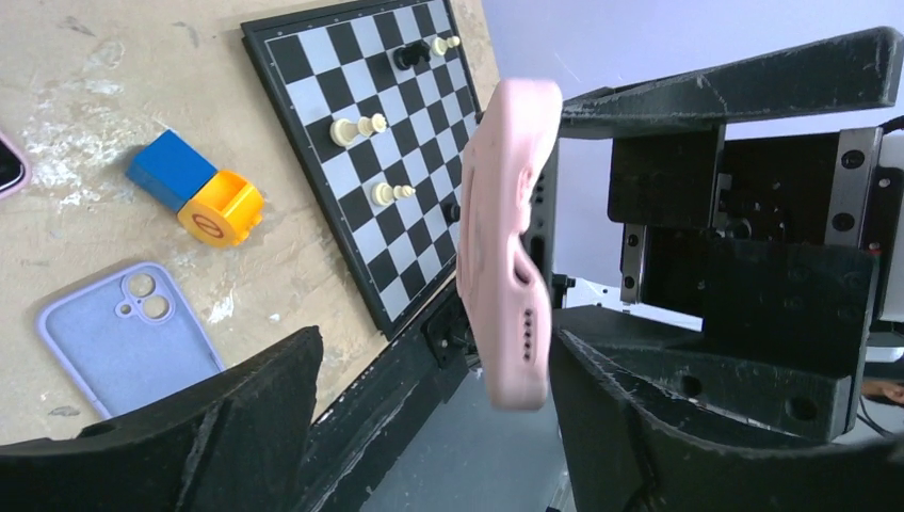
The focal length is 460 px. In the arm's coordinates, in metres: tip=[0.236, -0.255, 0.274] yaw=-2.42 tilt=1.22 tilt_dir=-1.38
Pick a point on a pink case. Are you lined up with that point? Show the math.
Pink case: pixel (503, 292)
Spot straight below the gripper: (121, 318)
Offset right in the picture ≈ -0.036 m (measured parallel to the ground, though from here the point appears right of the landing spot)
Offset up in the picture ≈ 0.012 m
Picture right, in the arm's axes = (cos(yaw), sin(yaw)) = (cos(-2.42), sin(-2.42)) = (-0.751, -0.661)
Picture up, in the arm's axes = (-sin(yaw), cos(yaw)) = (0.661, -0.751)
Move = offset right × picture right + offset up × picture up = -0.036 × (-0.751, -0.661) + 0.012 × (0.661, -0.751) = (0.035, 0.015) m
Goal = tip + move = (0.236, -0.255) + (0.035, 0.015) = (0.271, -0.240) m
Distance to move = √(0.035² + 0.015²) = 0.038 m
Lined up (within 0.02 m)? 0.038 ≥ 0.02, so no
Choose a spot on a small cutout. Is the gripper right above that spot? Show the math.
Small cutout: pixel (155, 308)
Spot straight below the gripper: (121, 318)
Offset right in the picture ≈ 0.020 m
Offset up in the picture ≈ 0.006 m
Picture right, in the arm's axes = (cos(yaw), sin(yaw)) = (cos(-2.42), sin(-2.42)) = (-0.751, -0.661)
Picture up, in the arm's axes = (-sin(yaw), cos(yaw)) = (0.661, -0.751)
Move = offset right × picture right + offset up × picture up = 0.020 × (-0.751, -0.661) + 0.006 × (0.661, -0.751) = (-0.011, -0.018) m
Goal = tip + move = (0.236, -0.255) + (-0.011, -0.018) = (0.225, -0.273) m
Distance to move = √((-0.011)² + (-0.018)²) = 0.021 m
Lined up (within 0.02 m)? 0.021 ≥ 0.02, so no
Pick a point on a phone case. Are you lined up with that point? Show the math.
Phone case: pixel (133, 356)
Spot straight below the gripper: (121, 318)
Offset right in the picture ≈ 0.009 m
Offset up in the picture ≈ -0.026 m
Picture right, in the arm's axes = (cos(yaw), sin(yaw)) = (cos(-2.42), sin(-2.42)) = (-0.751, -0.661)
Picture up, in the arm's axes = (-sin(yaw), cos(yaw)) = (0.661, -0.751)
Move = offset right × picture right + offset up × picture up = 0.009 × (-0.751, -0.661) + (-0.026) × (0.661, -0.751) = (-0.024, 0.014) m
Goal = tip + move = (0.236, -0.255) + (-0.024, 0.014) = (0.212, -0.241) m
Distance to move = √((-0.024)² + 0.014²) = 0.028 m
Lined up (within 0.02 m)? 0.028 ≥ 0.02, so no
